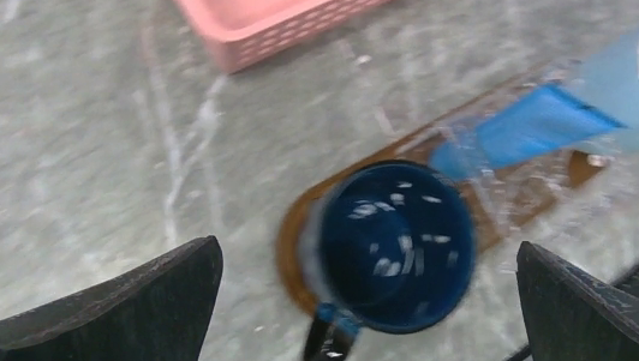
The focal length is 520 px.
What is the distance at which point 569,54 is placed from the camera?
0.435 metres

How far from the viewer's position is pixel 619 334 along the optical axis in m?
0.077

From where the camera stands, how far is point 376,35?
40.0 cm

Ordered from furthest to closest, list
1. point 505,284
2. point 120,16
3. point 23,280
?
point 505,284 → point 120,16 → point 23,280

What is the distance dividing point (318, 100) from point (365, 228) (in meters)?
0.106

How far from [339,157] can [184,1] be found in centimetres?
14.8

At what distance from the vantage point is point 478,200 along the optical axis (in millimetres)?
290

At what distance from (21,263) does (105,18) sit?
164 millimetres

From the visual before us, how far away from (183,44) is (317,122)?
0.105 metres

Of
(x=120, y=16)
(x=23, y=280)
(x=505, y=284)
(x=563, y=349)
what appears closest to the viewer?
(x=563, y=349)

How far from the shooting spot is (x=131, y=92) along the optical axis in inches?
14.13

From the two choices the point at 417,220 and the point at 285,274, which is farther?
the point at 285,274

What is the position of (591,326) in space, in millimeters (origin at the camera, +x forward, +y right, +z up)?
(89, 50, -27)

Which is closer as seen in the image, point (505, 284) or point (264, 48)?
point (264, 48)

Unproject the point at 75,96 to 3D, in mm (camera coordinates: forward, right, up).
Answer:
(352, -153, 53)

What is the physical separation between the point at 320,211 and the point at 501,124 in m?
0.104

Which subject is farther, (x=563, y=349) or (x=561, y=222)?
(x=561, y=222)

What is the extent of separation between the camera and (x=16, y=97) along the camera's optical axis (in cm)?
34.5

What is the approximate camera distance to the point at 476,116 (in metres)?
0.285

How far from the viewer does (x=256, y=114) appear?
1.222 ft

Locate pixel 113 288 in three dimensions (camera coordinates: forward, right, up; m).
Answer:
(0.108, -0.040, -0.021)

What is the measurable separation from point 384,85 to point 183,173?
16.0 cm

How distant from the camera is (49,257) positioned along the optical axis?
33.5 centimetres
